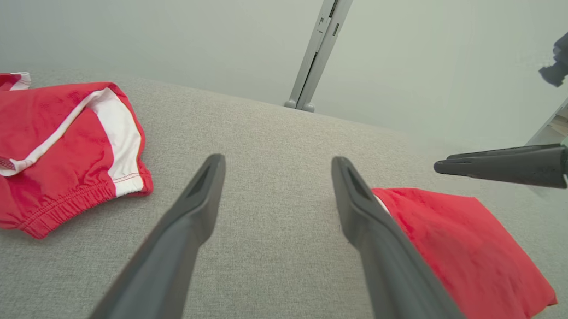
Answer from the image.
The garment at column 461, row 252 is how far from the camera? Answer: Depth: 285 millimeters.
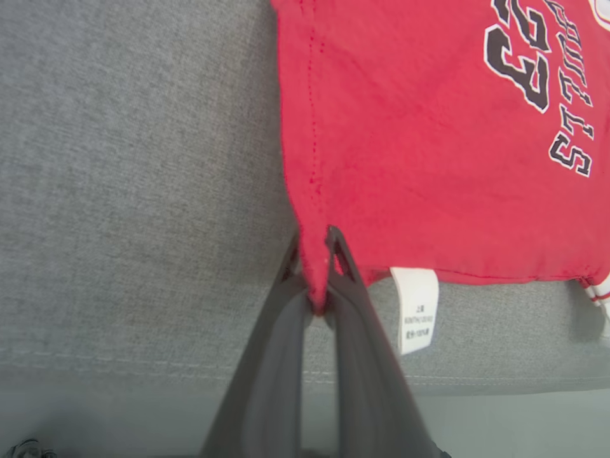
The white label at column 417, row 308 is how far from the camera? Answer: Depth: 122 millimeters.
